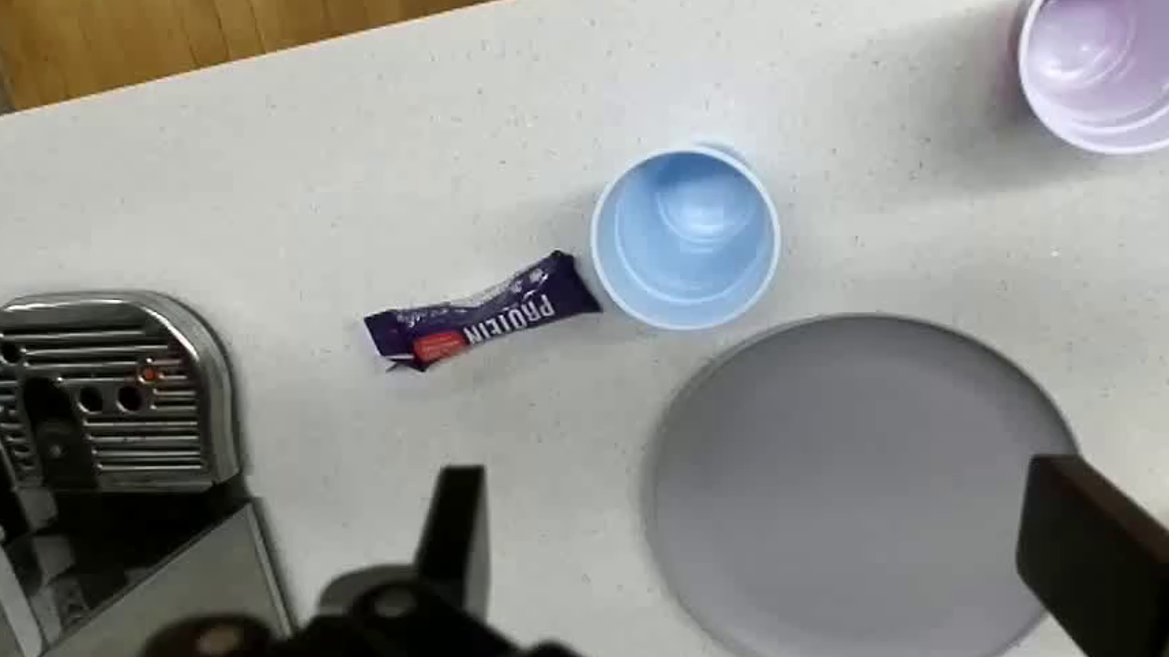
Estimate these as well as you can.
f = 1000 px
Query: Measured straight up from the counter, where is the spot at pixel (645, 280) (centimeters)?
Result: Relative to the counter, the height of the spot at pixel (645, 280) is 8.2 cm.
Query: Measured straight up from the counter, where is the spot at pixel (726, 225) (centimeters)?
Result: Relative to the counter, the height of the spot at pixel (726, 225) is 5.1 cm.
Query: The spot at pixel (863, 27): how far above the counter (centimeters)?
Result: Relative to the counter, the height of the spot at pixel (863, 27) is 0.0 cm.
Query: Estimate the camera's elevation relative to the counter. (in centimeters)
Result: The camera is 59.4 cm above the counter.
